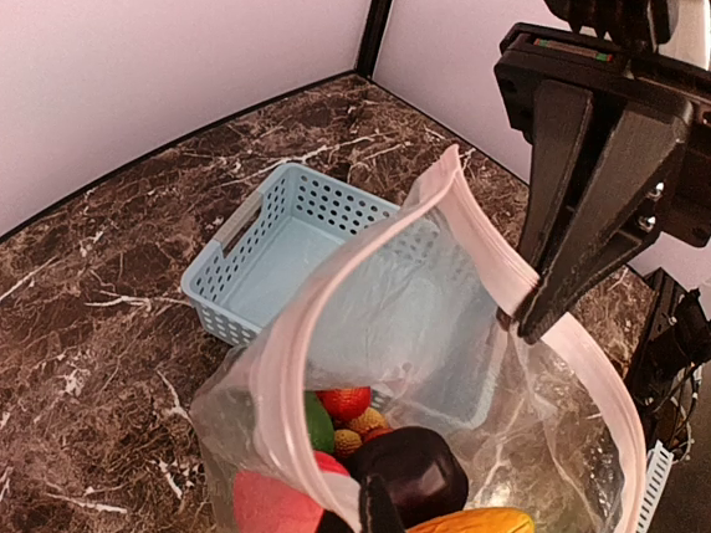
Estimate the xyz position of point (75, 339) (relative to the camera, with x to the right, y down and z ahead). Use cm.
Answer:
(-29.9, 7.9, 38.4)

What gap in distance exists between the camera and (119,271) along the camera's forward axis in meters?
0.444

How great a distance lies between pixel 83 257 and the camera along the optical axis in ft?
1.455

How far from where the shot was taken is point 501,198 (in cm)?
65.8

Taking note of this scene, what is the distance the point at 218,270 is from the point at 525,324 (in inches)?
13.69

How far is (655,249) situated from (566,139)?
2.355 ft

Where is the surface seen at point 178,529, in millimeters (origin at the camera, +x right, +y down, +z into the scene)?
(-155, 232, 304)

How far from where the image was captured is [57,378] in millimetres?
355

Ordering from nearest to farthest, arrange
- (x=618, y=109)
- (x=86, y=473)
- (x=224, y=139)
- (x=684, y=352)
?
1. (x=618, y=109)
2. (x=86, y=473)
3. (x=684, y=352)
4. (x=224, y=139)

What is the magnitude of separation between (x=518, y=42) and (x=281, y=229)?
41.6 cm

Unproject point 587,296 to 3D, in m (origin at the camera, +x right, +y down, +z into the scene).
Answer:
(0.341, 0.044, 0.565)

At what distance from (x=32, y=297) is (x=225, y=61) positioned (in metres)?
0.438

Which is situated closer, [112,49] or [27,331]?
[27,331]

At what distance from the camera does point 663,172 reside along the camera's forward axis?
0.328 feet

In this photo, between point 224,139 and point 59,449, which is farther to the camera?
point 224,139

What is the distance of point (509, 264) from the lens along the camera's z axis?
0.397 feet

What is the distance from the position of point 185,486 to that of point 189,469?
0.017 m

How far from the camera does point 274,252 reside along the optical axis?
501 mm

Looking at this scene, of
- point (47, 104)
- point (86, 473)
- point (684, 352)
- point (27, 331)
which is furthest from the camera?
point (684, 352)

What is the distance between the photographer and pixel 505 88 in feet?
0.474

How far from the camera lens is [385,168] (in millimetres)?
640

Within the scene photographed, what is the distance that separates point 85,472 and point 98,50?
0.478 meters

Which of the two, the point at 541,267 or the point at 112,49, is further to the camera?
the point at 112,49
